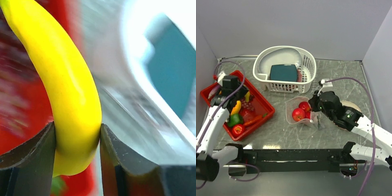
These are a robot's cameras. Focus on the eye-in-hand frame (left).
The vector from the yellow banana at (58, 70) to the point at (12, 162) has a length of 0.066 m.
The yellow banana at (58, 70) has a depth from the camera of 0.120 m.
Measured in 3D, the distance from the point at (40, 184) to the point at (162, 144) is 0.500 m.
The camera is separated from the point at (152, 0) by 0.381 m.
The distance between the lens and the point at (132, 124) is 0.465 m.
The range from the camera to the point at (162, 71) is 0.380 m.
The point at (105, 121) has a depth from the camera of 0.418 m.
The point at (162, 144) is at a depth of 0.533 m.
